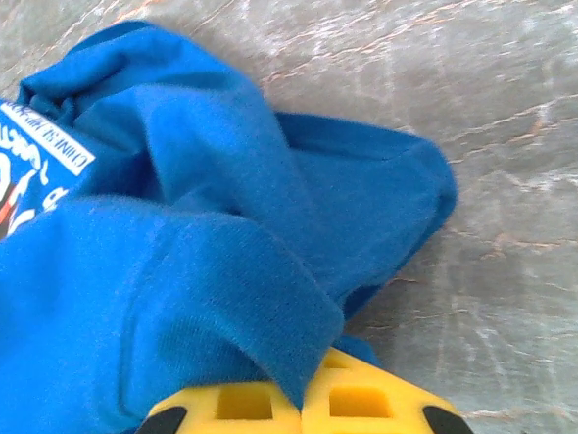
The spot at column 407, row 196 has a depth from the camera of 16.3 centimeters.
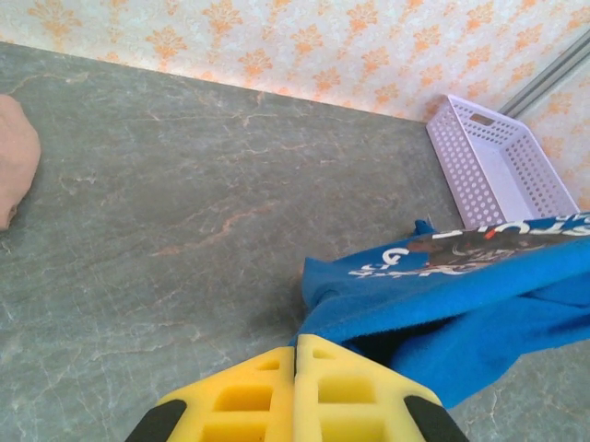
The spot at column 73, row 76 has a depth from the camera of 48.3 centimeters.
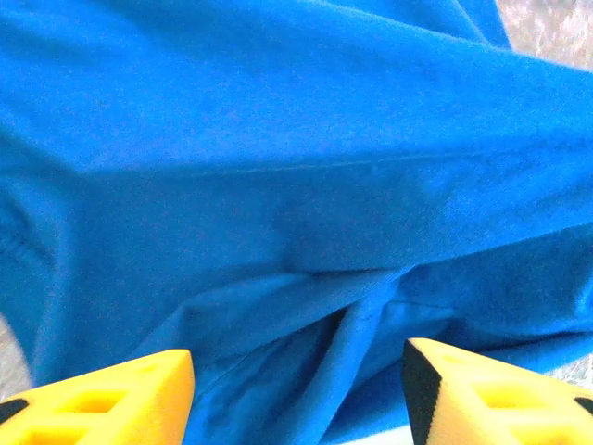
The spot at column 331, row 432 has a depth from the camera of 15.7 centimeters.
